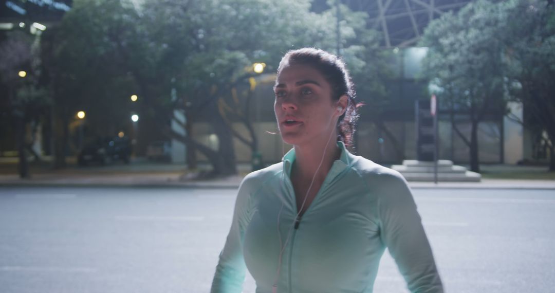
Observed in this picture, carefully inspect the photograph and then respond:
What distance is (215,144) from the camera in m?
32.9

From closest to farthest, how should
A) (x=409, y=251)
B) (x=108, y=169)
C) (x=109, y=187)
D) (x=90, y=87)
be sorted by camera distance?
(x=409, y=251) < (x=109, y=187) < (x=90, y=87) < (x=108, y=169)

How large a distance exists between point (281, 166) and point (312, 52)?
0.41 m

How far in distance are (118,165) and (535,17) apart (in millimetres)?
24230

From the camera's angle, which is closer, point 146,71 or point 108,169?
point 146,71

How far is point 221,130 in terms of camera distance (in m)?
22.5

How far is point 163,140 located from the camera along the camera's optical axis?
123ft

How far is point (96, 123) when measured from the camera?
3859 cm

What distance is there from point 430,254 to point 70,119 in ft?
108

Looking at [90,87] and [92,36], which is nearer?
[92,36]

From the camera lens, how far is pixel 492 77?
21672 mm

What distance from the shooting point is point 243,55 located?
743 inches

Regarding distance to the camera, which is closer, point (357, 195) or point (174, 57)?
point (357, 195)

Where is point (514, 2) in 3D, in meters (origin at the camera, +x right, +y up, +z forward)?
(9.01, 5.49, 21.06)

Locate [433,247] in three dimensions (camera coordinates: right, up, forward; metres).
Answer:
(2.29, -1.48, 8.09)

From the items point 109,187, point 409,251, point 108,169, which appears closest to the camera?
point 409,251

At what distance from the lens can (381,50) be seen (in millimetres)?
27750

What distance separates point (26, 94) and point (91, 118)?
1257cm

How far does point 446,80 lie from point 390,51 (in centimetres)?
672

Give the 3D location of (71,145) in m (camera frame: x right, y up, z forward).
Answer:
(-14.61, 0.09, 39.28)

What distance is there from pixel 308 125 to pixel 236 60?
58.5 ft

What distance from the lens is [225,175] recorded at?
22000mm

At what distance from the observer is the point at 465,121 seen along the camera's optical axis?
94.3 feet
